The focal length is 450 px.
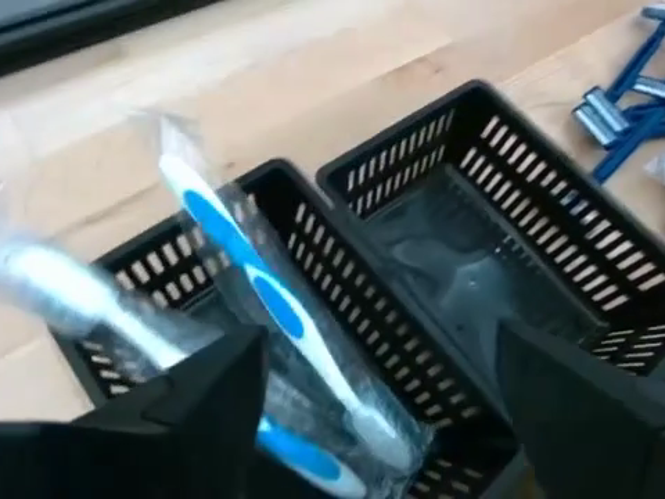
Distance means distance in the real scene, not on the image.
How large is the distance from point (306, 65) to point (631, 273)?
225 mm

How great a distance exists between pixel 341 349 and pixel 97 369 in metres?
0.088

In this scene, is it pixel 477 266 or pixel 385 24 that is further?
pixel 385 24

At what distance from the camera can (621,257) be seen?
21.3cm

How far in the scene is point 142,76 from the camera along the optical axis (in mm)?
275

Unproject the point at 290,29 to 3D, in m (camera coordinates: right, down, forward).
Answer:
(-0.029, -0.150, 0.308)

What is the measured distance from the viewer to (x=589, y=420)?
0.232 feet

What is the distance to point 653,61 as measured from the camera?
0.341 metres

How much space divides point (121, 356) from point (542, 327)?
200 mm

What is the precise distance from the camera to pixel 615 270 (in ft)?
0.716

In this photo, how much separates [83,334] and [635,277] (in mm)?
239

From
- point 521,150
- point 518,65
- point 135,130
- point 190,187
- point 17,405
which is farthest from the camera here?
point 518,65

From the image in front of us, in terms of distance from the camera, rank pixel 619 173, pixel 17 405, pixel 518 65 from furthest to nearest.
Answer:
1. pixel 518 65
2. pixel 619 173
3. pixel 17 405

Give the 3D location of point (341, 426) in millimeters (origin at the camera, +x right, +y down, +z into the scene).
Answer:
(4, 71, 179)

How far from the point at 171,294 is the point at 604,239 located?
208mm

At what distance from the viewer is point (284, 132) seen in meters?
0.271

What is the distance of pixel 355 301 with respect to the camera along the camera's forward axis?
0.655 ft

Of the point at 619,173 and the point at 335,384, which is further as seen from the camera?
the point at 619,173

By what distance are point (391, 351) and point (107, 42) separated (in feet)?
0.845

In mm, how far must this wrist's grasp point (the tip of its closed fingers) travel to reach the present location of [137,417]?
62

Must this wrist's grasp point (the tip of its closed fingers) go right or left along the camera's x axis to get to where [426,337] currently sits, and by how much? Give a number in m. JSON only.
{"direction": "right", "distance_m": 0.025}

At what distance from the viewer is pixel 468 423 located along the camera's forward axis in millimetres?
177

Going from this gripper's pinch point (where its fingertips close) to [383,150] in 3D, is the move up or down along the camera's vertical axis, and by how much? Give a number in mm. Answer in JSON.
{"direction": "up", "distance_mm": 68}

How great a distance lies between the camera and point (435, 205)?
0.257 m

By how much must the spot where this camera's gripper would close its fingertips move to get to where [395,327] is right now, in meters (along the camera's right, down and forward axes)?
(0.015, 0.012, 0.077)

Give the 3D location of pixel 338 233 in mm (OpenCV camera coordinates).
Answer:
(3, -6, 185)
